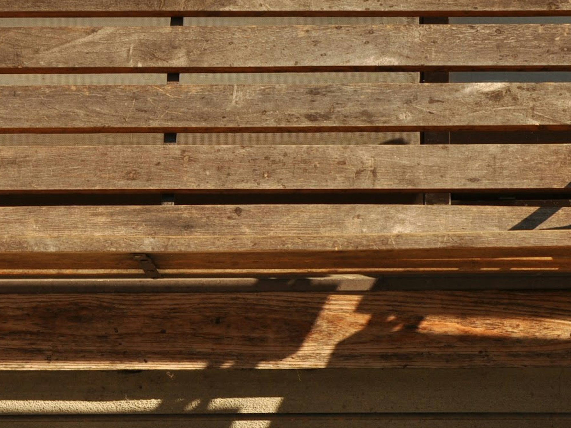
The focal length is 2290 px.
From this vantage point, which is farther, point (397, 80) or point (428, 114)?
point (397, 80)

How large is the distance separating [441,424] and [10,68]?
1.57 metres

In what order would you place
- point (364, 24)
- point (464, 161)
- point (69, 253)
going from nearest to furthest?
1. point (69, 253)
2. point (464, 161)
3. point (364, 24)

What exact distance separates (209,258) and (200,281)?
1.60m

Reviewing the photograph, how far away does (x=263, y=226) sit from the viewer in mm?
5848

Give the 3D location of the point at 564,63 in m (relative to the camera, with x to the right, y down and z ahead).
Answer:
(0.71, -0.38, 5.89)

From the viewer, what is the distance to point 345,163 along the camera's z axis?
5876mm

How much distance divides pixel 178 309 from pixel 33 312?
379 millimetres

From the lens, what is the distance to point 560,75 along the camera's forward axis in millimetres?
7223

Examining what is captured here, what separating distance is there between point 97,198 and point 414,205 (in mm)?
1828

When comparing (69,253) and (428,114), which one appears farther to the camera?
(428,114)

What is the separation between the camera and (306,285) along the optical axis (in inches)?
246

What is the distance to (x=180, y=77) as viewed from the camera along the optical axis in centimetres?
750

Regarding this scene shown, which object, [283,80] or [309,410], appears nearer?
[309,410]

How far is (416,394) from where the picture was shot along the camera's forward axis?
643 centimetres

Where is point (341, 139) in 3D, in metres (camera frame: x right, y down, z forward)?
(0.18, -0.24, 7.45)

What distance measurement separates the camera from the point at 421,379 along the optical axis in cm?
643

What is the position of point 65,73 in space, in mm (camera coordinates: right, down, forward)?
(-569, -364, 5922)

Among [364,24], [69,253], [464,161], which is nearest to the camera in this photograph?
[69,253]

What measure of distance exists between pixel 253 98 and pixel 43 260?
1.21 meters

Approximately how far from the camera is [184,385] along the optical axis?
6.46m

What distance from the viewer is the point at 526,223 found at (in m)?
5.75

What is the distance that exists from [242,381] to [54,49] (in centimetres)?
113
